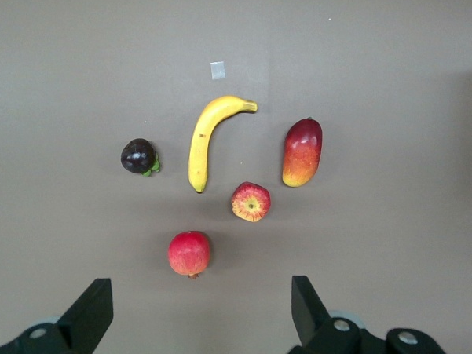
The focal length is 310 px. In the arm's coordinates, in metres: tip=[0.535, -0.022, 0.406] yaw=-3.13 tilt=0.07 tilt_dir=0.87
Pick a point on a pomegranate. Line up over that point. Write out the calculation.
Pomegranate: at (190, 248)
Spot straight below the gripper: (227, 171)
Offset right in the image ~ -0.065 m
Offset up in the image ~ -0.125 m
Image right, in the arm's axes = (cos(yaw), sin(yaw)) = (cos(-3.13), sin(-3.13)) = (-1.000, -0.012)
Image up, in the arm's axes = (-sin(yaw), cos(yaw)) = (0.012, -1.000)
Move = offset right * image right + offset up * image up = -0.065 * (-1.000, -0.012) + (-0.125) * (0.012, -1.000) = (0.064, 0.126) m
New position = tip + move = (0.535, -0.022) + (0.064, 0.126) = (0.599, 0.104) m
Length of the move = sqrt(0.064**2 + 0.126**2) = 0.141 m
Lined up to begin with (within 0.02 m)? 0.141 >= 0.02, so no
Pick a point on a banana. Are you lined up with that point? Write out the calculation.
Banana: at (223, 107)
Spot straight below the gripper: (227, 171)
Offset right in the image ~ -0.005 m
Offset up in the image ~ 0.117 m
Image right, in the arm's axes = (cos(yaw), sin(yaw)) = (cos(-3.13), sin(-3.13)) = (-1.000, -0.012)
Image up, in the arm's axes = (-sin(yaw), cos(yaw)) = (0.012, -1.000)
Move = offset right * image right + offset up * image up = -0.005 * (-1.000, -0.012) + 0.117 * (0.012, -1.000) = (0.006, -0.117) m
New position = tip + move = (0.535, -0.022) + (0.006, -0.117) = (0.541, -0.139) m
Length of the move = sqrt(0.006**2 + (-0.117)**2) = 0.117 m
Lined up (within 0.02 m)? 0.117 >= 0.02, so no
